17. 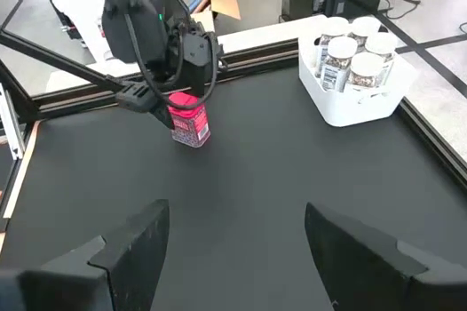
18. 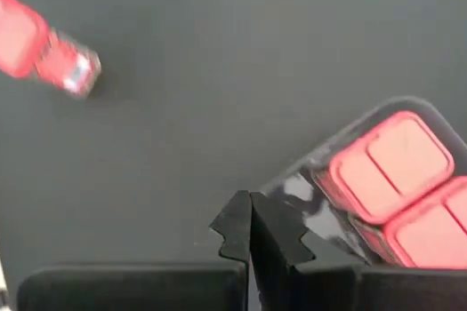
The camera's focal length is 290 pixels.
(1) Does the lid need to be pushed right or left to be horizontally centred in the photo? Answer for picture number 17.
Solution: Left.
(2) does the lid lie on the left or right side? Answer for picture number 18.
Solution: Right.
